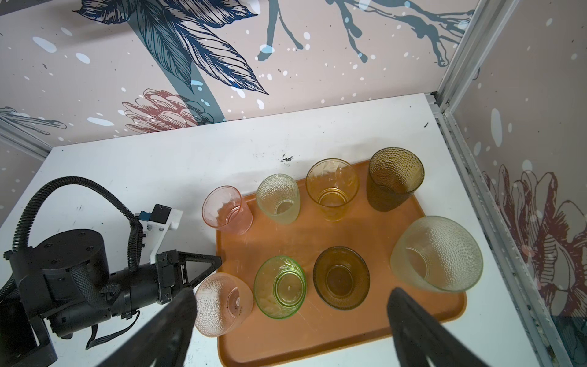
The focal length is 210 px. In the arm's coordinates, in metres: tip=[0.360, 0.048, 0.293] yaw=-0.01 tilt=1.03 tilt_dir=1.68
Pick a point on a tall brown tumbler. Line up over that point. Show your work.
Tall brown tumbler: at (396, 168)
Going straight down, the gripper lands at: (325, 309)
Error right in the image ≈ 0.133 m
Error up in the image ≈ 0.176 m
Image right, in the arm's axes = (cos(yaw), sin(yaw)) = (cos(-0.01), sin(-0.01)) = (1.000, -0.010)
Image up, in the arm's axes = (-sin(yaw), cos(yaw)) = (0.010, 1.000)
Move = error right × image right + error up × image up = 0.133 × (1.000, -0.010) + 0.176 × (0.010, 1.000) = (0.135, 0.175) m
Goal = tip + move = (0.360, 0.048) + (0.135, 0.175) = (0.495, 0.223) m
Distance to move = √(0.135² + 0.175²) = 0.221 m
Lined up already (within 0.02 m)? 0.221 ≥ 0.02, so no
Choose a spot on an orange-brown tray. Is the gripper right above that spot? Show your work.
Orange-brown tray: at (323, 329)
Going straight down, the gripper lands at: (325, 309)
Error right in the image ≈ -0.006 m
Error up in the image ≈ -0.025 m
Image right, in the arm's axes = (cos(yaw), sin(yaw)) = (cos(-0.01), sin(-0.01)) = (1.000, -0.010)
Image up, in the arm's axes = (-sin(yaw), cos(yaw)) = (0.010, 1.000)
Move = error right × image right + error up × image up = -0.006 × (1.000, -0.010) + (-0.025) × (0.010, 1.000) = (-0.006, -0.025) m
Goal = tip + move = (0.360, 0.048) + (-0.006, -0.025) = (0.354, 0.023) m
Distance to move = √((-0.006)² + (-0.025)²) = 0.026 m
Lined up (within 0.02 m)? 0.026 ≥ 0.02, so no
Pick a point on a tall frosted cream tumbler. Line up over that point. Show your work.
Tall frosted cream tumbler: at (278, 193)
Going straight down, the gripper lands at: (325, 309)
Error right in the image ≈ -0.065 m
Error up in the image ≈ 0.170 m
Image right, in the arm's axes = (cos(yaw), sin(yaw)) = (cos(-0.01), sin(-0.01)) = (1.000, -0.010)
Image up, in the arm's axes = (-sin(yaw), cos(yaw)) = (0.010, 1.000)
Move = error right × image right + error up × image up = -0.065 × (1.000, -0.010) + 0.170 × (0.010, 1.000) = (-0.063, 0.171) m
Goal = tip + move = (0.360, 0.048) + (-0.063, 0.171) = (0.297, 0.219) m
Distance to move = √((-0.063)² + 0.171²) = 0.182 m
Lined up already (within 0.02 m)? 0.182 ≥ 0.02, so no
